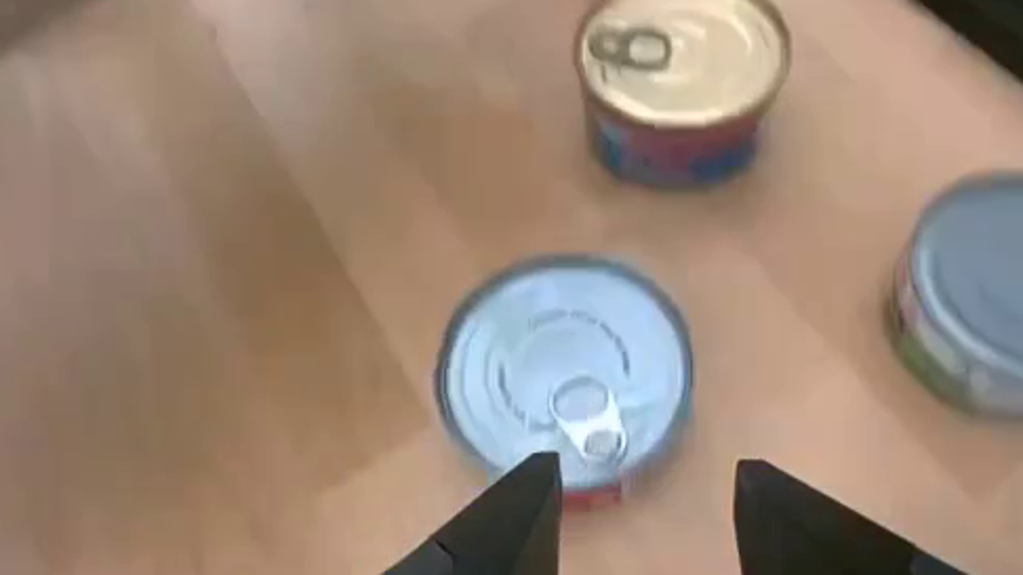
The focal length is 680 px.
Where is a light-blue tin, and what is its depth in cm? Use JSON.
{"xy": [569, 371], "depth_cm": 22.3}
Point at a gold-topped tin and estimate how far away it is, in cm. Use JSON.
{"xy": [683, 68], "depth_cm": 26.2}
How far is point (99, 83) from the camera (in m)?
0.335
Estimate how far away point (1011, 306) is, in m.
0.219
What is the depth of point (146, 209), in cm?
29.9
